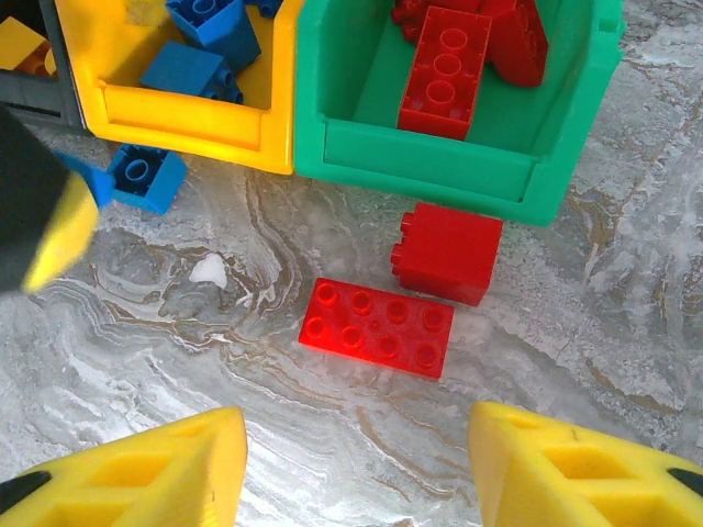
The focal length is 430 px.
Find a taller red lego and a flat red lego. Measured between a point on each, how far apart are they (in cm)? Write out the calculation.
Taller red lego: pixel (448, 253), depth ~ 18.2 cm
Flat red lego: pixel (378, 326), depth ~ 18.6 cm
Offset in the image plane ~ 4.3 cm
Depth offset = 18.6 - 18.2 = 0.4 cm
Distance = sqrt(offset in the image plane**2 + depth offset**2) = sqrt(4.3**2 + 0.4**2) = 4.3 cm
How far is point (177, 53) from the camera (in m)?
0.24
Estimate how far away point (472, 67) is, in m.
0.20
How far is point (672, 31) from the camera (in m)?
0.24
